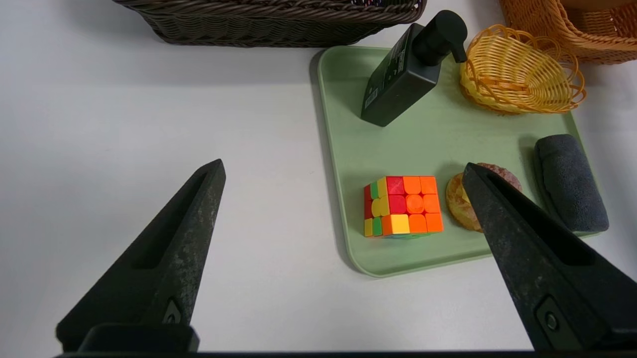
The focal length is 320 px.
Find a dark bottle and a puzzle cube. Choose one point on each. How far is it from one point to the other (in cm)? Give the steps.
Dark bottle: pixel (400, 82), depth ≈ 29.4 cm
Puzzle cube: pixel (405, 205), depth ≈ 29.9 cm
Offset in the image plane ≈ 11.4 cm
Depth offset = 29.9 - 29.4 = 0.5 cm
Distance = √(offset in the image plane² + depth offset²) = √(11.4² + 0.5²) = 11.4 cm
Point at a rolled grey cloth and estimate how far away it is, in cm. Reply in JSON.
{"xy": [570, 182], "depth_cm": 38.4}
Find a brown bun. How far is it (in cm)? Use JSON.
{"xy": [458, 201], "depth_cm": 35.4}
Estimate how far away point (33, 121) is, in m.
0.286
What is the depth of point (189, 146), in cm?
31.7
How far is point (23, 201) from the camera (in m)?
0.269
